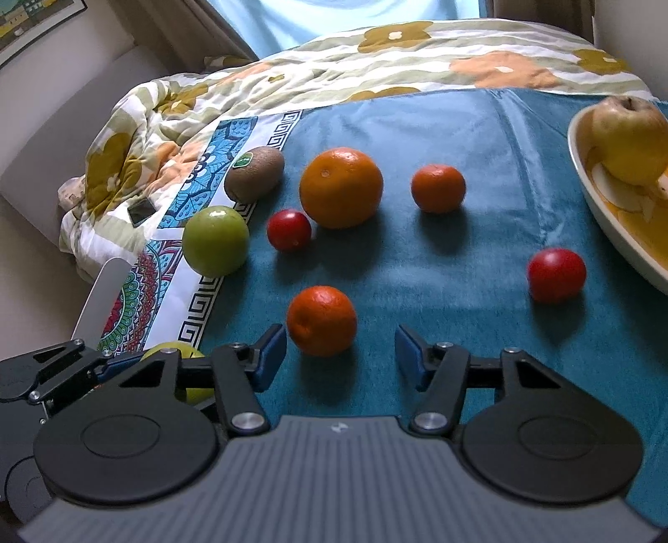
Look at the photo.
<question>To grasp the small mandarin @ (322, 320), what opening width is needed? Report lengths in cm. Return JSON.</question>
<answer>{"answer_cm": 3.8}</answer>
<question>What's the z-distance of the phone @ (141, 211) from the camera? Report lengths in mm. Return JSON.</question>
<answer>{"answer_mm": 744}</answer>
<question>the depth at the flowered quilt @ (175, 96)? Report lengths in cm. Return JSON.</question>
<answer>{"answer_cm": 108.4}</answer>
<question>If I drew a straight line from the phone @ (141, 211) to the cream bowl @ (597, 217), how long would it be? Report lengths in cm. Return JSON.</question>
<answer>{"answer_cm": 94.0}</answer>
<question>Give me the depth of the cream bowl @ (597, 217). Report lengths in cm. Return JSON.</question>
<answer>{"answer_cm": 14.2}</answer>
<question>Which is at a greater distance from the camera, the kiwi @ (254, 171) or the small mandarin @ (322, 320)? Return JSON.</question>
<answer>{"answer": "kiwi"}</answer>
